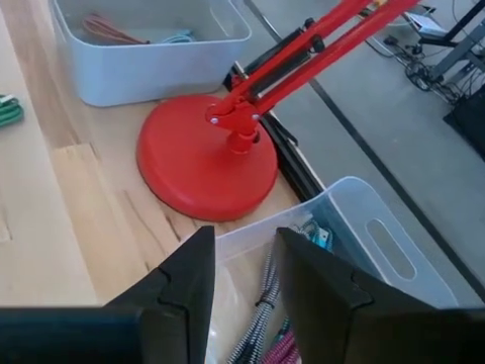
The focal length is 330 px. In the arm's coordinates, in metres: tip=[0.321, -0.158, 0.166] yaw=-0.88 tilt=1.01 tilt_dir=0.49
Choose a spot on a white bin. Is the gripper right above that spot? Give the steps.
White bin: pixel (120, 74)
Going straight down, the gripper lands at: (155, 340)
Error right in the image ≈ -0.067 m
Error up in the image ≈ 0.222 m
Image right, in the arm's axes = (cos(yaw), sin(yaw)) = (cos(-0.88), sin(-0.88)) = (0.637, -0.771)
Image up, in the arm's axes = (-sin(yaw), cos(yaw)) = (0.771, 0.637)
Move = error right × image right + error up × image up = -0.067 × (0.637, -0.771) + 0.222 × (0.771, 0.637) = (0.128, 0.193) m
Goal = tip + move = (0.321, -0.158) + (0.128, 0.193) = (0.449, 0.035) m
Distance to move = √(0.128² + 0.193²) = 0.232 m
Lined up (within 0.02 m)? 0.232 ≥ 0.02, so no
